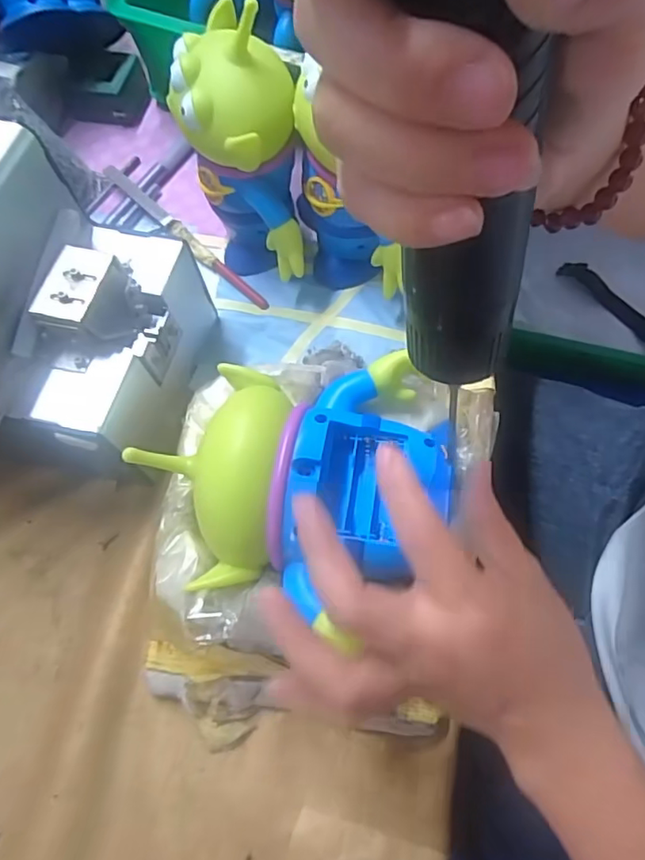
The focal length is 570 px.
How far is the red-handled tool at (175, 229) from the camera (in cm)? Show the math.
Opposite edges: (105, 168), (266, 310)
True size across the line of sight ~ 15.6 cm
Size in the image = sqrt((266 - 105)**2 + (310 - 168)**2) = 215 px
Distance from the camera = focal length * true size / size in the image = 570 * 15.6 / 215 = 41.4 cm
